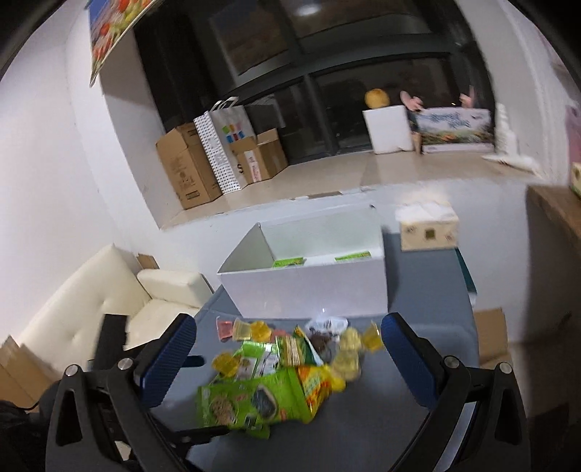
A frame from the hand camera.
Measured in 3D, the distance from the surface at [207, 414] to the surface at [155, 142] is 115.6 cm.
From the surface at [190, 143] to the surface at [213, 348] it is 84.4 cm.
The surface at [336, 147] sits 97.2 cm from the camera.
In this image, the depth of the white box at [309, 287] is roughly 34.1 cm.
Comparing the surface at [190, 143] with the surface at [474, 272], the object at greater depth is the surface at [190, 143].
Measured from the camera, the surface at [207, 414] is 23.4 cm away.
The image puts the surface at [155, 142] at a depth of 89.2 cm.
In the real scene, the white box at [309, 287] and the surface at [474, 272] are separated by 52.1 cm, point to point.
